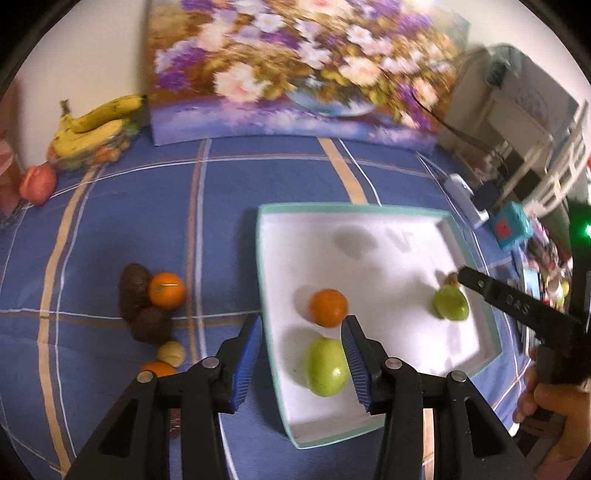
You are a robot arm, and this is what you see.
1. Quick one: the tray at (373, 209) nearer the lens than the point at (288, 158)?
Yes.
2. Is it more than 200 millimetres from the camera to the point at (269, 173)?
Yes.
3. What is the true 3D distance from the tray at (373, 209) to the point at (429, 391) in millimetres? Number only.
238
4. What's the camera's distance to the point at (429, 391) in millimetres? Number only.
60
